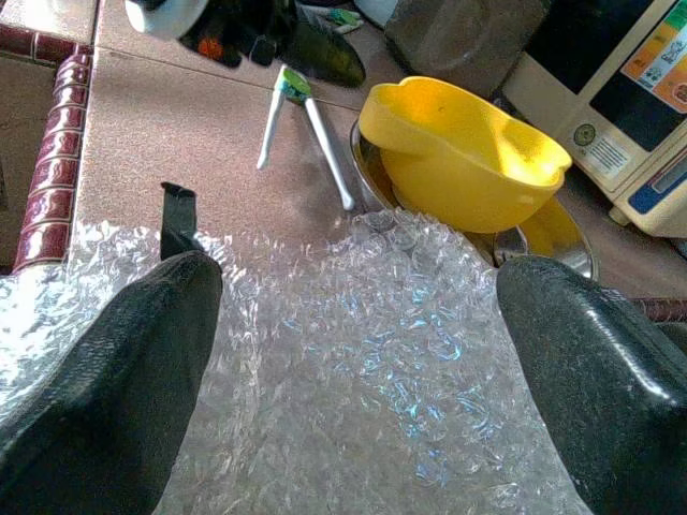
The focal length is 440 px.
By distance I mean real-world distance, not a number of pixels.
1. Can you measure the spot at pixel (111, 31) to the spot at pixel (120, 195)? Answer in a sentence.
The estimated distance from the spot at pixel (120, 195) to the spot at pixel (111, 31) is 15.8 centimeters.
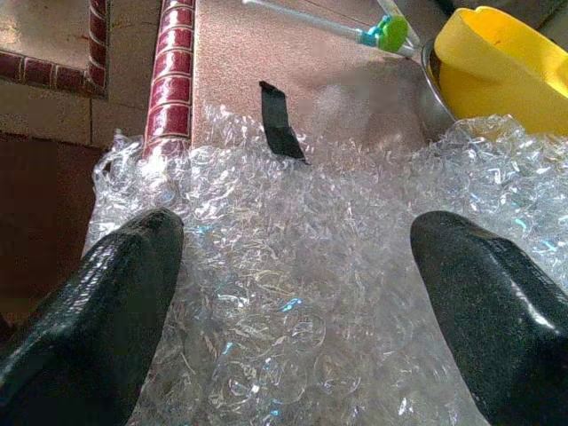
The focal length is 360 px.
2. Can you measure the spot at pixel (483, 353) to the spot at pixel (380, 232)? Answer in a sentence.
The estimated distance from the spot at pixel (380, 232) to the spot at pixel (483, 353) is 5.4 centimeters.
